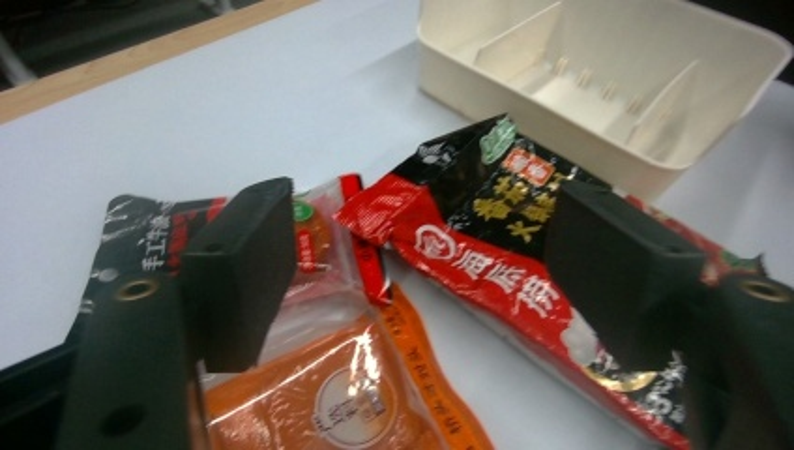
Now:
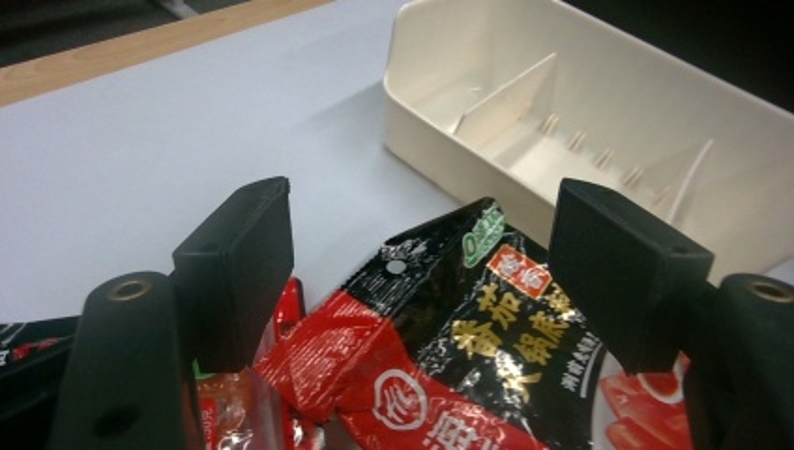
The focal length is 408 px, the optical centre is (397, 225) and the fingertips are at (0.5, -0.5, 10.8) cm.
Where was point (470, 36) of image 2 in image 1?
out of view
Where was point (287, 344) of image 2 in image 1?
[353, 203]
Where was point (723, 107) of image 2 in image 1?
[705, 31]
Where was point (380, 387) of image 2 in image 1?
[420, 234]
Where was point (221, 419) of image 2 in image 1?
[315, 248]
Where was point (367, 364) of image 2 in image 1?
[411, 216]
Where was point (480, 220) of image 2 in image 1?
[495, 128]
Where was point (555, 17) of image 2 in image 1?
out of view
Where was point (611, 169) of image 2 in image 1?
[615, 99]
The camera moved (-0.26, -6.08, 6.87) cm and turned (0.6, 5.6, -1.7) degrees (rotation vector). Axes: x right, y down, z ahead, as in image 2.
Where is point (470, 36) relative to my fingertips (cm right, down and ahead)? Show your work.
In image 1: out of view, so can't triangulate
Estimated depth ≈ 31.8 cm
Right of the camera = (x - centre x) · depth / focal length = (470 - 397) · 31.8 / 408 = 5.7 cm
Down from the camera = (y - centre y) · depth / focal length = (36 - 225) · 31.8 / 408 = -14.7 cm
From the fingertips = (right, down, depth) - fingertips = (5.7, -14.7, 31.8) - (0.5, -0.5, 10.8) = (5.2, -14.2, 21.0) cm
Between the fingers? no
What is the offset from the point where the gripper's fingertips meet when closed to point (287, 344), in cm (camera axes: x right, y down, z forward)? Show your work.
In image 1: (353, 203)
Lens distortion: small
With the camera's turn undone = (353, 203) rotated by (-0.6, -5.6, 1.7) degrees = (313, 205)
Parallax in y = 205 - 344 = -139 px
Pixels from centre = 205 - 225 = -20 px
Depth = (focal length · move down - pixels from centre · move ahead) / parallax = (408 · (-6.08) - (-20) · 6.87) / (-139) = (-2480.64 - (-137.4)) / (-139) = -2343.24 / (-139) = 16.9 cm
Right of the camera = (x - centre x) · depth / focal length = (287 - 397) · 16.9 / 408 = -4.6 cm
Down from the camera = (y - centre y) · depth / focal length = (344 - 225) · 16.9 / 408 = 4.9 cm
From the fingertips = (right, down, depth) - fingertips = (-4.6, 4.9, 16.9) - (0.5, -0.5, 10.8) = (-5.1, 5.4, 6.1) cm
Between the fingers? no
